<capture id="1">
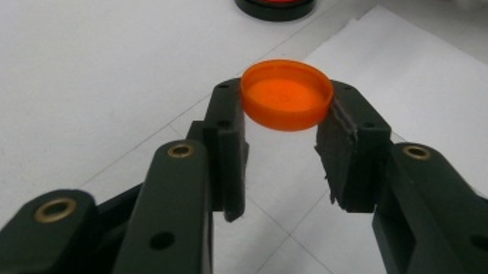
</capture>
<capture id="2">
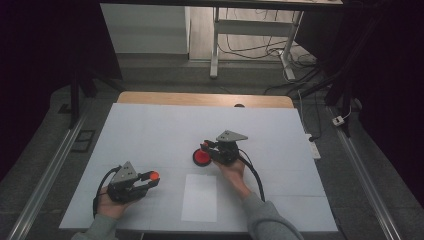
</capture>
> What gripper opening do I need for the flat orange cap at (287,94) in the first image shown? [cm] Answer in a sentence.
The real-world width of the flat orange cap at (287,94) in the first image shown is close to 3.1 cm.
